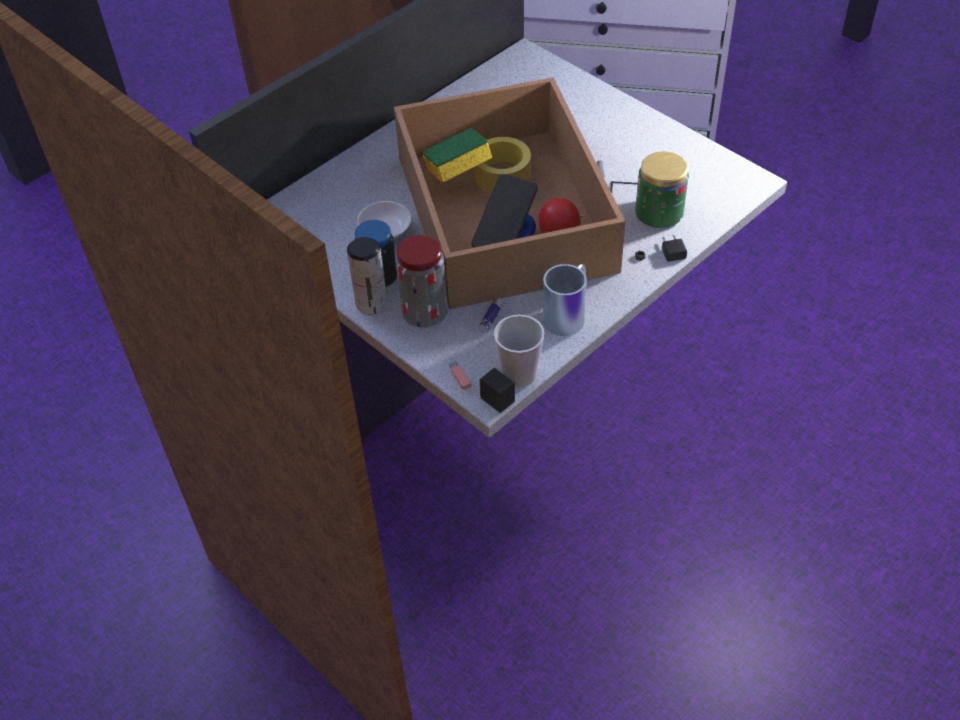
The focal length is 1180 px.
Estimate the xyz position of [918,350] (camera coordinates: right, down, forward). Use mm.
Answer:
(1114, -24, 2989)

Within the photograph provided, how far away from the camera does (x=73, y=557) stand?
267.5 cm

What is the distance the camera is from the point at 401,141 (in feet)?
6.93

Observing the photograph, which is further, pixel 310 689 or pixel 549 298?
pixel 310 689

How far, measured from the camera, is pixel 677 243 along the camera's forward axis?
2.01 m

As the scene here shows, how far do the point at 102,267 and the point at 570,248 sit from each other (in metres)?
0.76

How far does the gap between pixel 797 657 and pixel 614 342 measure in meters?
0.94

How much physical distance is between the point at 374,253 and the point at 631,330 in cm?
133.4

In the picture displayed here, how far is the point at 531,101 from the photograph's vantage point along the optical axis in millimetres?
2172

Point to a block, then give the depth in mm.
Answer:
(497, 390), 1776 mm

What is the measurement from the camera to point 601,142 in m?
2.22

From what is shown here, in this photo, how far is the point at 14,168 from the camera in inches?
137.12

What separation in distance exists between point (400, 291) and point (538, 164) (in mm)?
452

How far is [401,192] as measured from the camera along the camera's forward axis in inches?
84.46

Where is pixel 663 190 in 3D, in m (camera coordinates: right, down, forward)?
(0.311, -0.287, 1.990)

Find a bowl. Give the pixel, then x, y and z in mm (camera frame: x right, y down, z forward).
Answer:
(387, 214), at (-165, -260, 2099)

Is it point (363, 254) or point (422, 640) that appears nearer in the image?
point (363, 254)

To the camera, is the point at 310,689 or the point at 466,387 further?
the point at 310,689

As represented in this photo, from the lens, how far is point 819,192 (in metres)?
3.38
